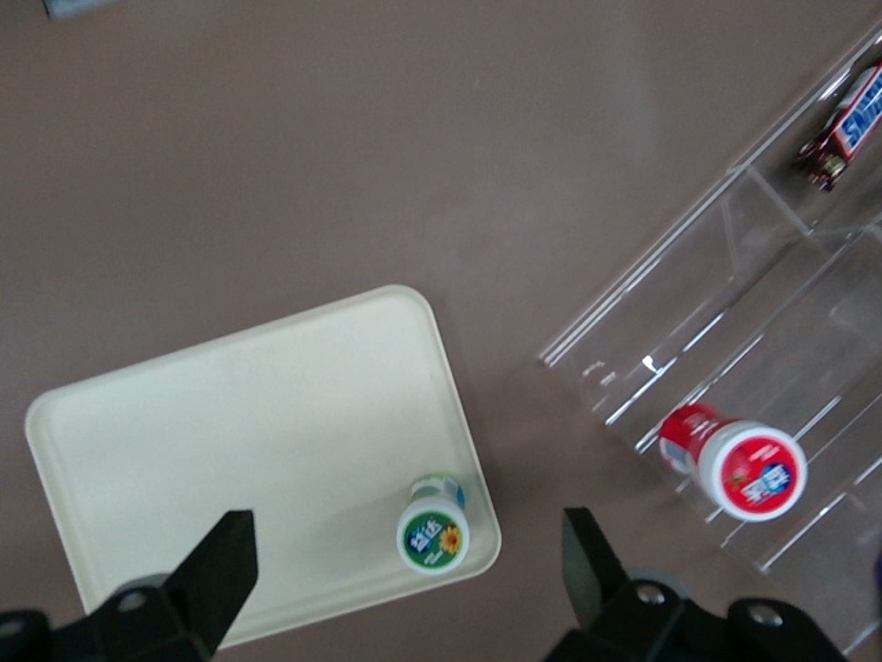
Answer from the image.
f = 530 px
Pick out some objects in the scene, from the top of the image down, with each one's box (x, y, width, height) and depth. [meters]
1. clear plastic organizer: [543, 33, 339, 618]; 0.461 m
2. white plastic tray: [26, 285, 476, 360]; 0.475 m
3. red and white bottle: [659, 404, 149, 117]; 0.298 m
4. small white bottle: [397, 474, 73, 101]; 0.401 m

